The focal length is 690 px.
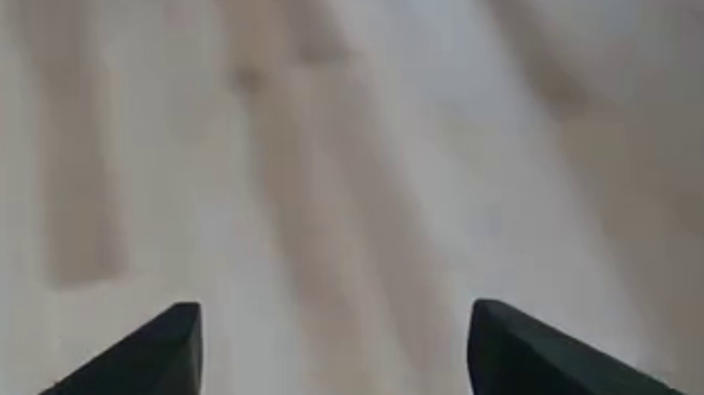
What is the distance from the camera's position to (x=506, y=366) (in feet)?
0.31

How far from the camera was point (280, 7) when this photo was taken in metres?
0.48

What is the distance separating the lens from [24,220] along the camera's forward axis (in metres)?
0.40

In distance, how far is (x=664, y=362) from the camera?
0.36m

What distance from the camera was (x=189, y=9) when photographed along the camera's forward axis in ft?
1.58

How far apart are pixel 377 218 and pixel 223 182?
0.314 feet

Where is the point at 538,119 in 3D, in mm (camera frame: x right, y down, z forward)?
(111, -47, 432)

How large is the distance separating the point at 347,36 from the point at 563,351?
40.0cm

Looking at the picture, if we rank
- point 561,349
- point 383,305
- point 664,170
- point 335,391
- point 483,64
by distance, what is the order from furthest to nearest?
point 483,64
point 664,170
point 383,305
point 335,391
point 561,349

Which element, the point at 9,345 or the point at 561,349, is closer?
the point at 561,349

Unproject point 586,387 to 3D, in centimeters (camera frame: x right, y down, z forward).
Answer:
(2.5, 2.1, 7.7)

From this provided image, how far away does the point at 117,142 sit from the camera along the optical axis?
0.43 m

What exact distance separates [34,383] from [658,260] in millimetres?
343

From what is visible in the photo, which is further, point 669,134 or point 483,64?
point 483,64

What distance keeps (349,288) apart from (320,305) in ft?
0.06

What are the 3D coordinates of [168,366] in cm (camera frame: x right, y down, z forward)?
(-2.2, 2.0, 7.9)

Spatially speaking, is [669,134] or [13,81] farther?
[13,81]

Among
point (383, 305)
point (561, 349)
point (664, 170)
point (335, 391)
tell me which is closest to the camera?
point (561, 349)

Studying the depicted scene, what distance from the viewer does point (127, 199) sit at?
0.41 meters

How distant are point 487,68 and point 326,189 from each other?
133 mm

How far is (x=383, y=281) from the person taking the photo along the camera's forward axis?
381 millimetres

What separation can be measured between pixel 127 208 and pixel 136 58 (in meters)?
0.12

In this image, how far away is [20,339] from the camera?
36.4cm
